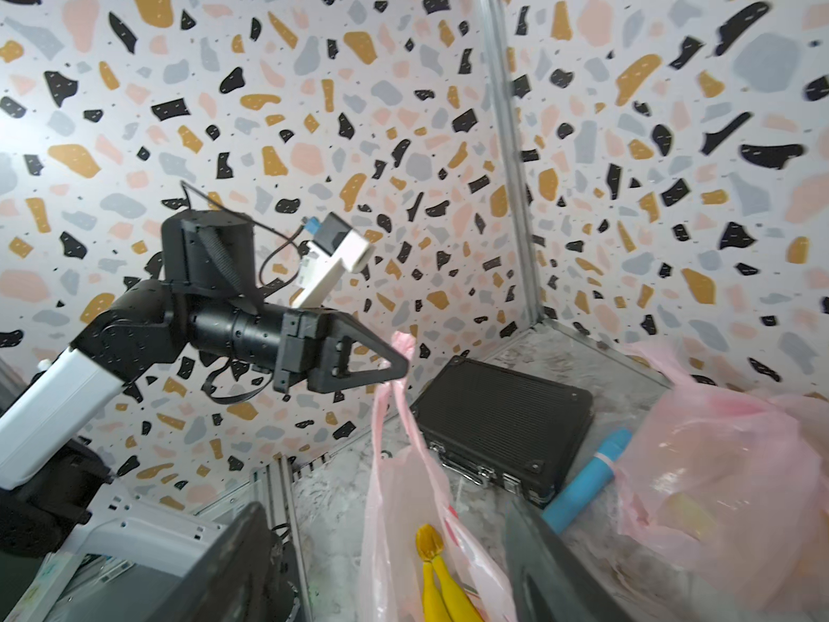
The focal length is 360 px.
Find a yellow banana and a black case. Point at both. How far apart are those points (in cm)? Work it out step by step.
Yellow banana: pixel (449, 586), depth ≈ 49.9 cm
Black case: pixel (502, 419), depth ≈ 63.8 cm
Difference across the image ≈ 21.7 cm
Depth difference = 63.8 − 49.9 = 13.9 cm
Straight-line distance = √(difference across the image² + depth difference²) = √(21.7² + 13.9²) = 25.8 cm
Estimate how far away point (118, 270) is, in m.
0.61
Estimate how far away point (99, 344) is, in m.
0.31
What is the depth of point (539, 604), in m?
0.08
